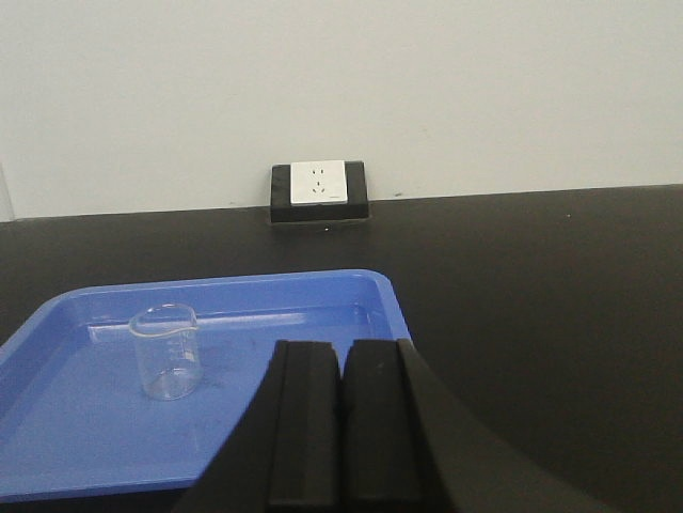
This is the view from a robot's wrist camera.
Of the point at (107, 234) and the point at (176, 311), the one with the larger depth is the point at (107, 234).
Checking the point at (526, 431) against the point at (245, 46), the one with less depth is the point at (526, 431).
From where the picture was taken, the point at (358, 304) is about 534 millimeters away.
